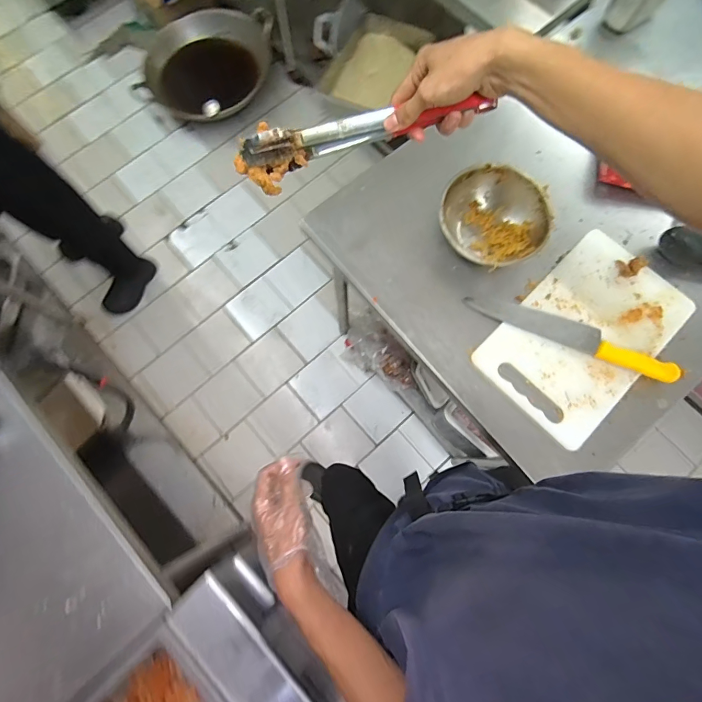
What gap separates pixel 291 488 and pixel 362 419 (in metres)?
1.100

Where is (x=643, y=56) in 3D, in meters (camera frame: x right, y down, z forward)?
(0.688, -0.693, 0.970)

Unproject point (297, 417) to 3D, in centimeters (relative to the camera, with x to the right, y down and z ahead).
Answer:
(-20.9, 26.0, 160.5)

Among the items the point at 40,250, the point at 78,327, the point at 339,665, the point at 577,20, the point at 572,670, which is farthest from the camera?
the point at 40,250

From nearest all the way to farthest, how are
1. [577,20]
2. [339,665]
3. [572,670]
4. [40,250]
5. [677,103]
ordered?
1. [572,670]
2. [677,103]
3. [339,665]
4. [577,20]
5. [40,250]

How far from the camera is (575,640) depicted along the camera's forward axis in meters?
0.219

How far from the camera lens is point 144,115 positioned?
2017mm

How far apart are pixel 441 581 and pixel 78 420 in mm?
1545

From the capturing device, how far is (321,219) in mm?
811

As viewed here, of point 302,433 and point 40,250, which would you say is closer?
point 302,433

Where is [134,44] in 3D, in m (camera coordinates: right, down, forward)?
(-1.098, -1.554, 2.086)

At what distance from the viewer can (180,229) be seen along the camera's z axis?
1850 millimetres

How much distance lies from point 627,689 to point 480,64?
1.487ft

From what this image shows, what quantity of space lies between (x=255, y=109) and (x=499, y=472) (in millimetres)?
2013

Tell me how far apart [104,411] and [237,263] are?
79.4 centimetres

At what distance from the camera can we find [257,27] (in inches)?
73.32

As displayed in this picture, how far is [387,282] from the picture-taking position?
0.774 metres

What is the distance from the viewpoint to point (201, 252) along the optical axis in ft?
5.888

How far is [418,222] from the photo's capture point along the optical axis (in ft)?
2.646

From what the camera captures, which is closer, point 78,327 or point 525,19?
point 525,19

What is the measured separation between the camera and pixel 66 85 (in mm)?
2004

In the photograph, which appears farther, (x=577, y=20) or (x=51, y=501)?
(x=577, y=20)

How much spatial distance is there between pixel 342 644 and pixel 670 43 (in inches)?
54.63
